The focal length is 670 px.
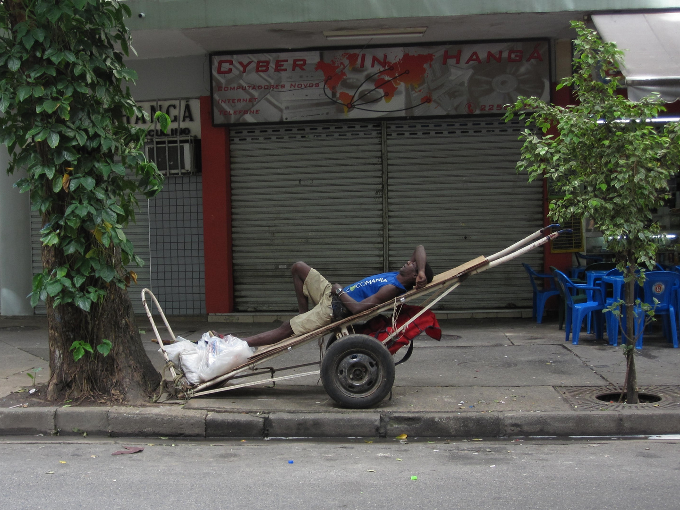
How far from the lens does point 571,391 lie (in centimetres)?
638

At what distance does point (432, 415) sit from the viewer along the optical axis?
5.71 metres

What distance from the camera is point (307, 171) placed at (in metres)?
10.8

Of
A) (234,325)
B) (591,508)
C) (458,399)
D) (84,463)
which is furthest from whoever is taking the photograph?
(234,325)

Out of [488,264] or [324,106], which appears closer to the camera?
[488,264]

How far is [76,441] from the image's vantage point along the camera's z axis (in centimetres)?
566

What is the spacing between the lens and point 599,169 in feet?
19.1

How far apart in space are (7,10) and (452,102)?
21.0 feet

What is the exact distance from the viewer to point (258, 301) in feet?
36.2

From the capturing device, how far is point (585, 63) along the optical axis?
5863 millimetres

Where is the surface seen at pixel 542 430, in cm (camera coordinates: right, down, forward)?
(169, 147, 562)

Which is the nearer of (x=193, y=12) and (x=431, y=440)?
(x=431, y=440)

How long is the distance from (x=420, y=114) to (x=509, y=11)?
2.04 metres

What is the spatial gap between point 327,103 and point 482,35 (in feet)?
8.29

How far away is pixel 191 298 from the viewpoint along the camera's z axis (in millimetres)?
11292

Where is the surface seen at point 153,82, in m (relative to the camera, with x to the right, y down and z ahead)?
(-3.08, -2.84, 11.06)

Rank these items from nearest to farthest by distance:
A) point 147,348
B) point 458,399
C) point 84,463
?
point 84,463 < point 458,399 < point 147,348

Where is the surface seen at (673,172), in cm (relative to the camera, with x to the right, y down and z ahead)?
(282, -70, 571)

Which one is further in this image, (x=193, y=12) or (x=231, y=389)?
(x=193, y=12)

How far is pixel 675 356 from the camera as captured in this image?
7688mm

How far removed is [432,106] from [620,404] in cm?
582

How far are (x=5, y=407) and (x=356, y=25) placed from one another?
655 centimetres

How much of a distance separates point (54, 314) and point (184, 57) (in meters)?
6.04
